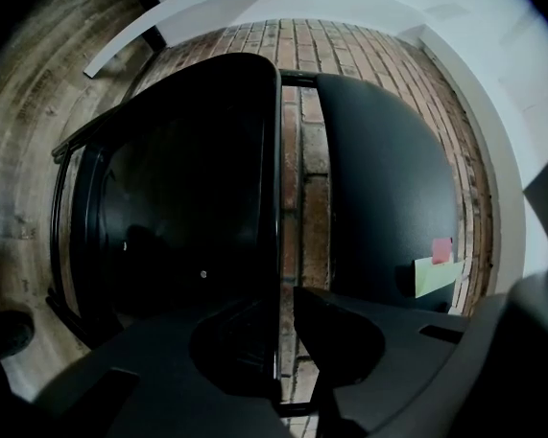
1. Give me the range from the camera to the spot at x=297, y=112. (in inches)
10
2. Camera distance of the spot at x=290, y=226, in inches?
10
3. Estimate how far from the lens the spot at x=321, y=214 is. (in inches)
9
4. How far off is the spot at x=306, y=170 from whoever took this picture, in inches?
10
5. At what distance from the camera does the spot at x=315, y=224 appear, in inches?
9
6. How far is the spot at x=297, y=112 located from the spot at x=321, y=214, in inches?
9
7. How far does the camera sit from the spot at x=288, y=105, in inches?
10
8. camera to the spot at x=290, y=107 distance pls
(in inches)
10
